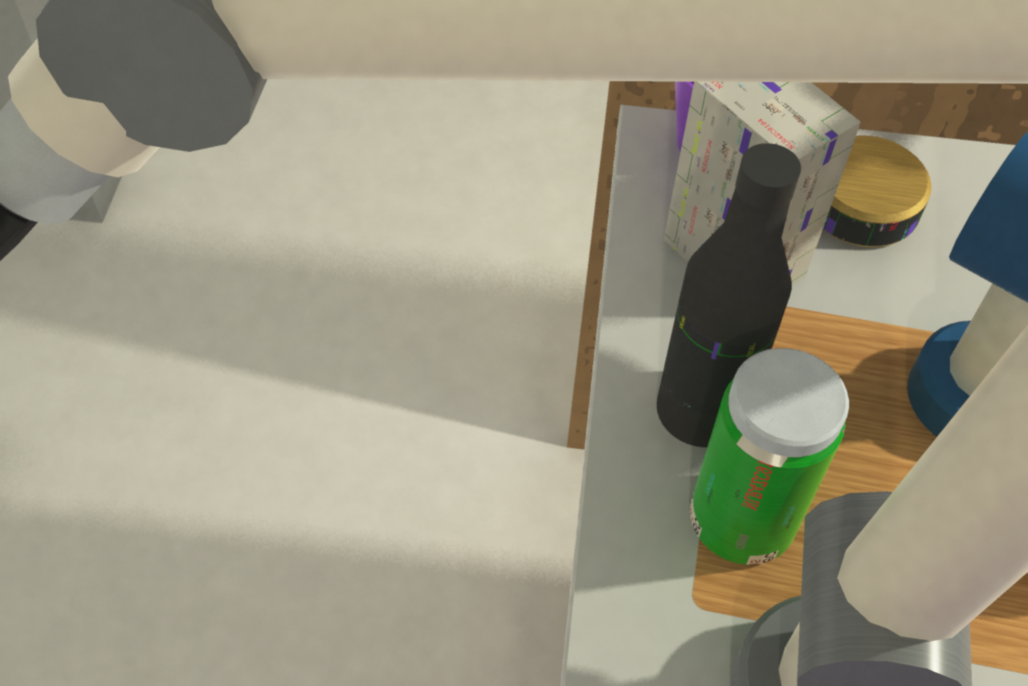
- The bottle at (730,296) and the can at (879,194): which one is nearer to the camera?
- the bottle
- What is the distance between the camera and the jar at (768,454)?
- approximately 62.8cm
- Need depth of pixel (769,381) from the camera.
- approximately 63.4cm
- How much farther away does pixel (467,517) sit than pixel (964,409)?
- approximately 127.8cm
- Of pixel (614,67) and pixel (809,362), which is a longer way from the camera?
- pixel (809,362)
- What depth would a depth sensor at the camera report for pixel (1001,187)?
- approximately 50.6cm
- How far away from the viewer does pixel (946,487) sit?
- approximately 45.4cm
